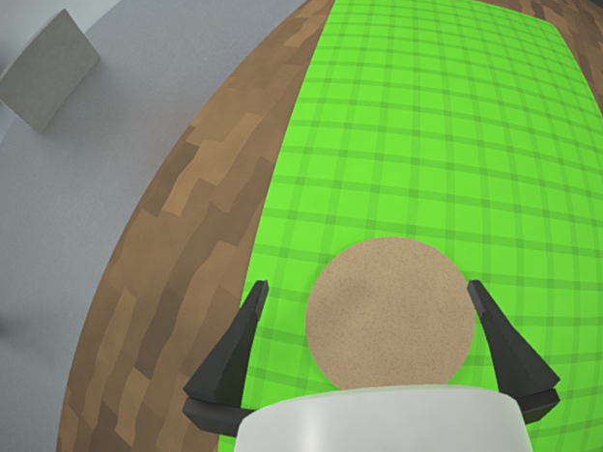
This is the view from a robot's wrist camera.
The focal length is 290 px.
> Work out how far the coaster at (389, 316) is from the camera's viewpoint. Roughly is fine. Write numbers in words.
Sixteen centimetres
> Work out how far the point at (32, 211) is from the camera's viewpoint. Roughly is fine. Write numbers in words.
One hundred forty centimetres
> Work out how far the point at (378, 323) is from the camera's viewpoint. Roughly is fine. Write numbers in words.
Sixteen centimetres
